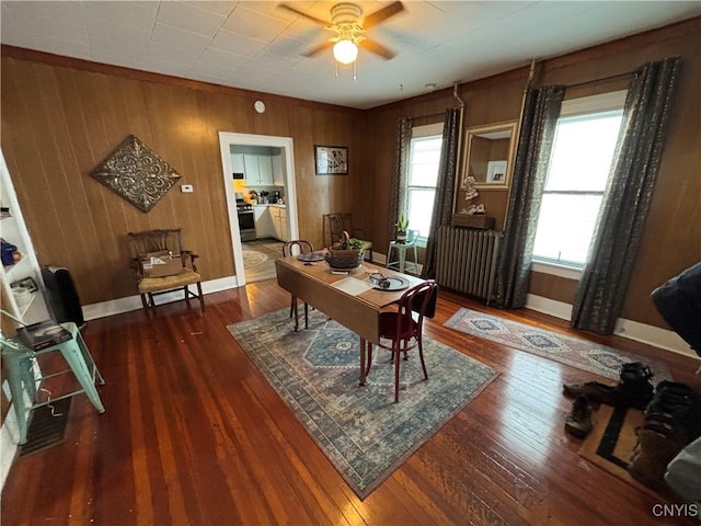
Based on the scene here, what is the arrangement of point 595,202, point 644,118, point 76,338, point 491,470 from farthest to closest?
point 595,202
point 644,118
point 76,338
point 491,470

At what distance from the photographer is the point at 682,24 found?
2047 millimetres

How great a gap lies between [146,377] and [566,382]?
10.2 ft

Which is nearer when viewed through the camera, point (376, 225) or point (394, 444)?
point (394, 444)

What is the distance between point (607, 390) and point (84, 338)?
4.34 m

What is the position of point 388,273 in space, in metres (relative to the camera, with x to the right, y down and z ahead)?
(0.30, 0.08, 2.25)

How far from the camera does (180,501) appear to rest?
4.34 feet

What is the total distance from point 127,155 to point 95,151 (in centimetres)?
25

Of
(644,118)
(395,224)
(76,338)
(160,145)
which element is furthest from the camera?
(395,224)

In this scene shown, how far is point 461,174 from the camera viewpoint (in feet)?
11.6

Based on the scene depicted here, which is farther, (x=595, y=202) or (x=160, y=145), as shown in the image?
(x=160, y=145)

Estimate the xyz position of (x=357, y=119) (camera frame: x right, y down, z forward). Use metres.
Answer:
(0.12, -2.38, 4.73)

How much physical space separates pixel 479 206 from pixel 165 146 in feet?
12.1

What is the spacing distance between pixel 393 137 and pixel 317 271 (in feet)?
9.83

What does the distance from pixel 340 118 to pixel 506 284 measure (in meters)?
3.45

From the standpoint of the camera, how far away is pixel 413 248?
430cm

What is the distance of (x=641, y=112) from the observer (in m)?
2.22

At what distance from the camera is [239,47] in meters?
2.41

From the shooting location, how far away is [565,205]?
2867mm

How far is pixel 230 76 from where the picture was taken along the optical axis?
3.08 metres

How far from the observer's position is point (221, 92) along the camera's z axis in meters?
3.42

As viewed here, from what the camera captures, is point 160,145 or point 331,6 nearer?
point 331,6

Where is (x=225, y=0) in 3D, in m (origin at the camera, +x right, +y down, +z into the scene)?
(-0.78, -1.63, 1.76)
